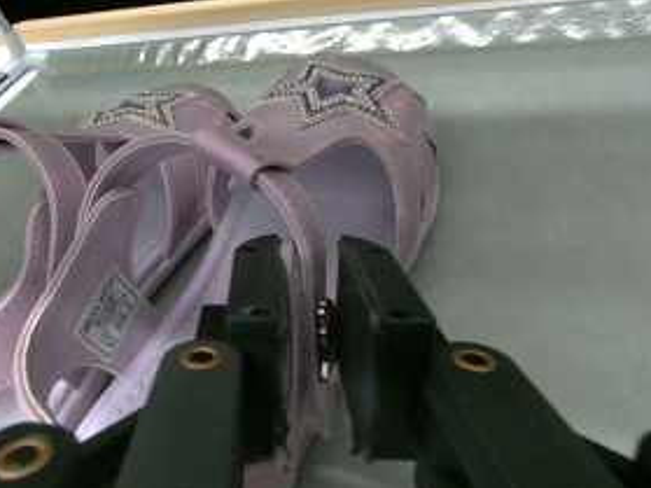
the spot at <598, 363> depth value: 13 cm
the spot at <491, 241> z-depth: 16 cm
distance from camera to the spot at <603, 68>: 20 cm
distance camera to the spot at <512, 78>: 21 cm
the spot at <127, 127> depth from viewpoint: 16 cm
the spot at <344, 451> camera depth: 13 cm
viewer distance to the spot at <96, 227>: 10 cm
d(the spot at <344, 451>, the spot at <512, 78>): 16 cm
